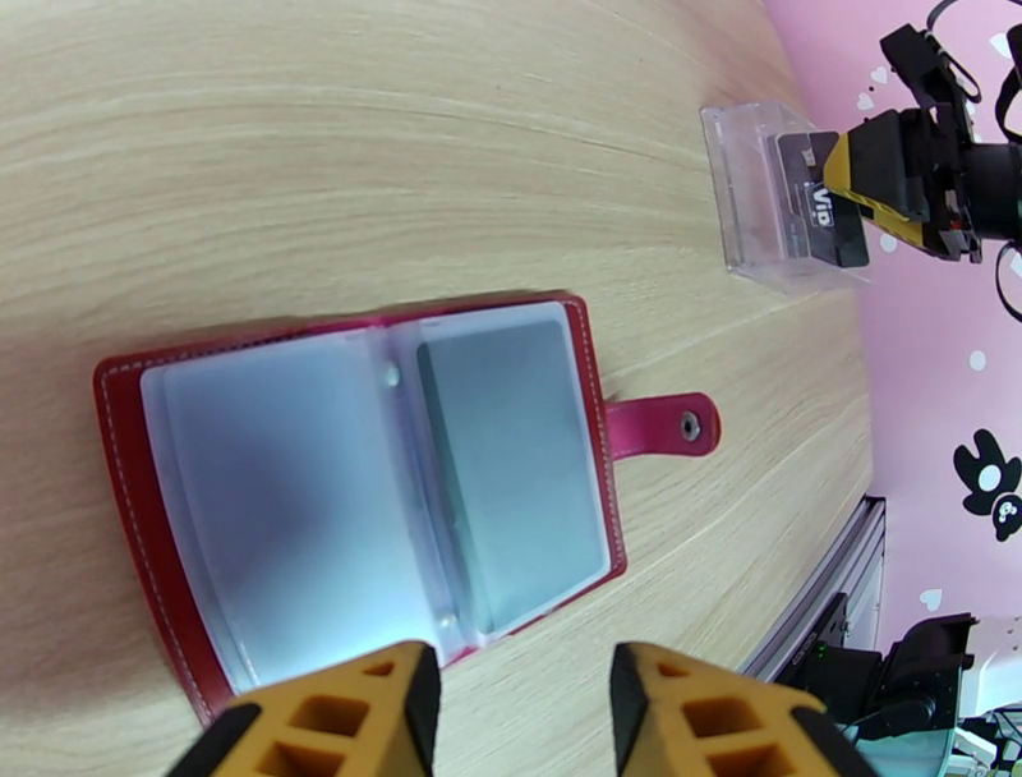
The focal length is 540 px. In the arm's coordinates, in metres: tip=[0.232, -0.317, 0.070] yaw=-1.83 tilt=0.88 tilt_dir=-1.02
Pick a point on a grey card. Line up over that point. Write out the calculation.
Grey card: at (511, 460)
Spot straight below the gripper: (390, 600)
Offset right in the picture ~ 0.039 m
Offset up in the picture ~ 0.037 m
Picture right, in the arm's axes = (cos(yaw), sin(yaw)) = (cos(-1.83), sin(-1.83)) = (-0.256, -0.967)
Picture up, in the arm's axes = (-sin(yaw), cos(yaw)) = (0.967, -0.256)
Move = offset right * picture right + offset up * picture up = 0.039 * (-0.256, -0.967) + 0.037 * (0.967, -0.256) = (0.026, -0.047) m
Target = tip + move = (0.232, -0.317) + (0.026, -0.047) = (0.258, -0.364) m
Length of the move = sqrt(0.026**2 + (-0.047)**2) = 0.054 m
Lined up before moving (within 0.02 m)? 0.054 >= 0.02, so no
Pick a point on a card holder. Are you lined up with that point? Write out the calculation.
Card holder: at (257, 511)
Spot straight below the gripper: (390, 600)
Offset right in the picture ~ -0.036 m
Offset up in the picture ~ 0.025 m
Picture right, in the arm's axes = (cos(yaw), sin(yaw)) = (cos(-1.83), sin(-1.83)) = (-0.256, -0.967)
Picture up, in the arm's axes = (-sin(yaw), cos(yaw)) = (0.967, -0.256)
Move = offset right * picture right + offset up * picture up = -0.036 * (-0.256, -0.967) + 0.025 * (0.967, -0.256) = (0.033, 0.028) m
Target = tip + move = (0.232, -0.317) + (0.033, 0.028) = (0.265, -0.289) m
Length of the move = sqrt(0.033**2 + 0.028**2) = 0.043 m
Lined up (within 0.02 m)? 0.043 >= 0.02, so no
